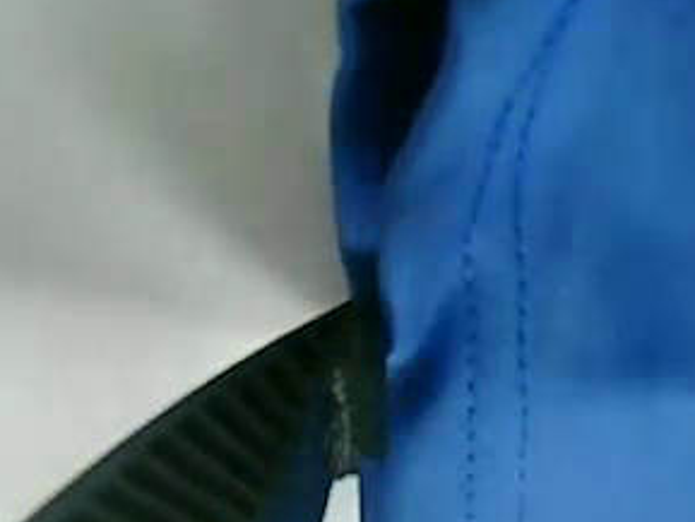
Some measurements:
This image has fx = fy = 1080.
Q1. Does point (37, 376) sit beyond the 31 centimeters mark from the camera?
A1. no

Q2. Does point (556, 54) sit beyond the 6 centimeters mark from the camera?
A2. yes

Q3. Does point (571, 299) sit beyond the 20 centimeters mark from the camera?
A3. no

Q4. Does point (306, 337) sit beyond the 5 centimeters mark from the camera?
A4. yes

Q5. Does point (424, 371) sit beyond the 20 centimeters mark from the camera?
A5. no

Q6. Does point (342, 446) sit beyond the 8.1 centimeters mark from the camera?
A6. yes

